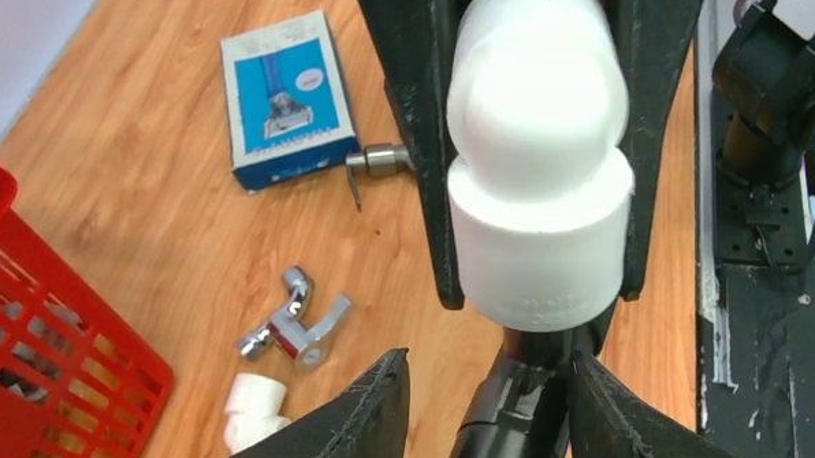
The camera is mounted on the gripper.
If the robot was trying to centre the white fitting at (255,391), did its aim overshoot to the left?
No
Which direction, left or right, would the white fitting travel in this view if relocated farther from the gripper on the same side?
Left
If the camera rolled a full turn around its lens axis, which side of the image would the red basket at (37,383) be on, left or right?
Left
